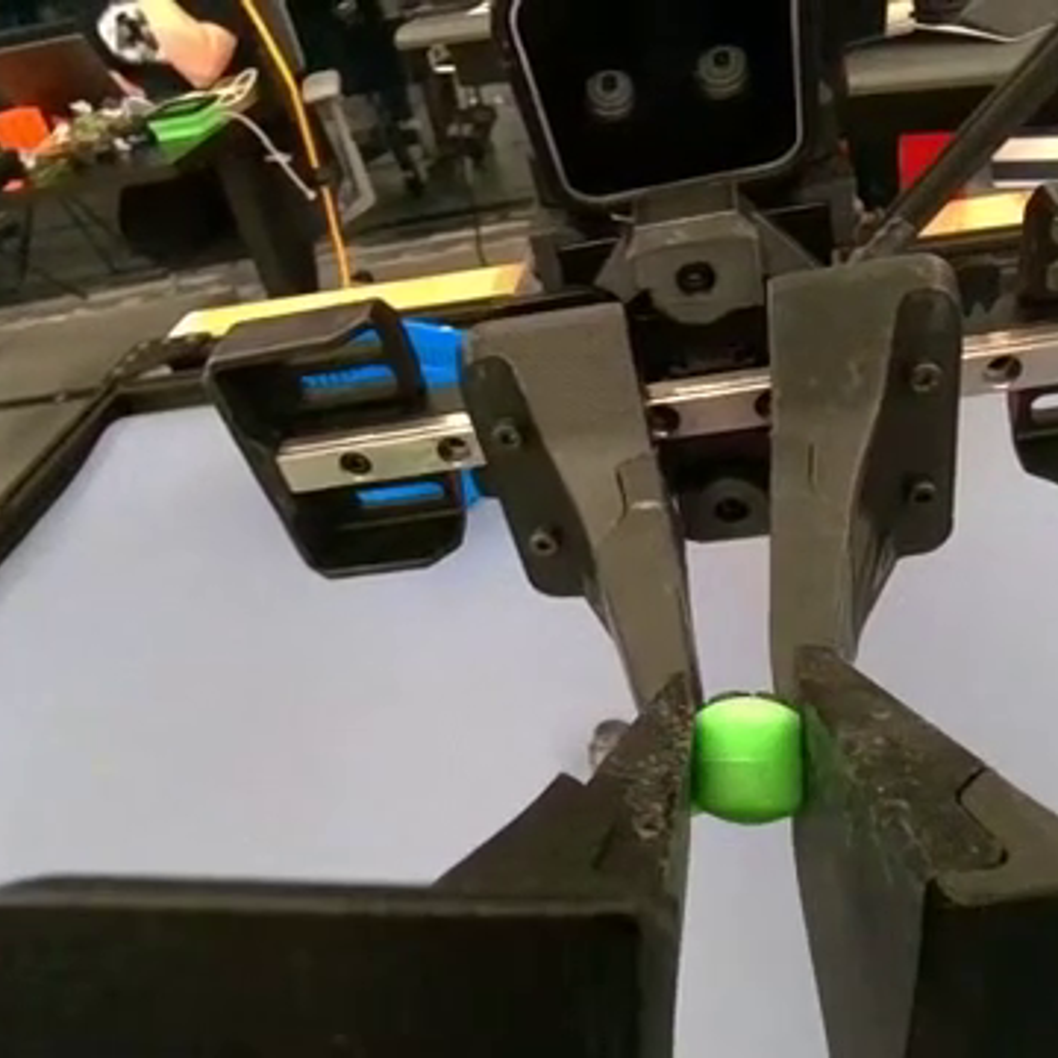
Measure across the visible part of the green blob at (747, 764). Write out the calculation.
Real span ≈ 1.3 cm
Edge pixels: (747, 697), (747, 824)
Span in the image = 824 − 697 = 127 px
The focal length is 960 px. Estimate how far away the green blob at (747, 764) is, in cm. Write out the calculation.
Depth = focal length × real span ÷ span in the image = 960 × 1.3 ÷ 127 = 9.8 cm
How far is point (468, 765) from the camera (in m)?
0.368
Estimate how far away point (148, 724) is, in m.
0.416
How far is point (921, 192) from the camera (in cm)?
55.9
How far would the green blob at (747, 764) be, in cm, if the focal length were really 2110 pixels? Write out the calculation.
Depth = focal length × real span ÷ span in the image = 2110 × 1.3 ÷ 127 = 21.6 cm
